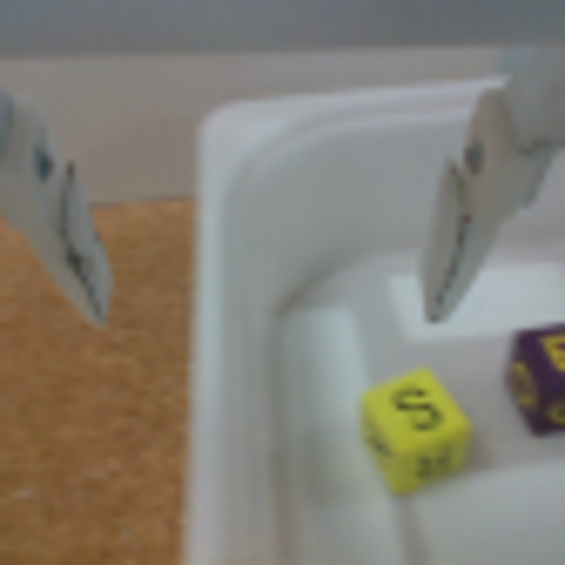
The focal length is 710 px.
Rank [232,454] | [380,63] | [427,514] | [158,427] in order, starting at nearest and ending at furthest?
[232,454] → [427,514] → [158,427] → [380,63]

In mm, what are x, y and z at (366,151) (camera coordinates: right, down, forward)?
(40, -69, 365)

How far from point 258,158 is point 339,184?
0.054 metres

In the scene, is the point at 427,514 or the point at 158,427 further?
the point at 158,427

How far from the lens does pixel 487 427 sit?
1.079ft

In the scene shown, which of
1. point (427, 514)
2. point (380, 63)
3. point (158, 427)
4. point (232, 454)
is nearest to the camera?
point (232, 454)

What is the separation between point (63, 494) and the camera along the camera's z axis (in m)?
0.313

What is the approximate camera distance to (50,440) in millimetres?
333

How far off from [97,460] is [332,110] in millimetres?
203

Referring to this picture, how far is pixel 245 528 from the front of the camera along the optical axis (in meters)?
0.216

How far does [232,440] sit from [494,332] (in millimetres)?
189

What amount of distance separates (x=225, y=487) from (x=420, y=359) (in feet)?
0.557

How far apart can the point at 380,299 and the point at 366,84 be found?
0.449 feet

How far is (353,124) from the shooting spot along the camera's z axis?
0.358m

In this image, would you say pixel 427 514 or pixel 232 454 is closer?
pixel 232 454

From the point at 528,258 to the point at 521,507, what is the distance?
157 millimetres

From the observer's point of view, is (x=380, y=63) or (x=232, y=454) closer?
(x=232, y=454)

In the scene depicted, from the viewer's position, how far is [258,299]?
36.3 cm

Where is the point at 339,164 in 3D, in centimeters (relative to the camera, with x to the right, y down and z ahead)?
(2.6, -6.2, 36.5)

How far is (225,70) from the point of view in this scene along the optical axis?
41.1 centimetres

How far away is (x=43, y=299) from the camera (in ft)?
1.311

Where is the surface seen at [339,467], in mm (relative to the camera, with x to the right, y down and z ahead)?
(22, 82, 317)

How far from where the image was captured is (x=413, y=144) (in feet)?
1.205
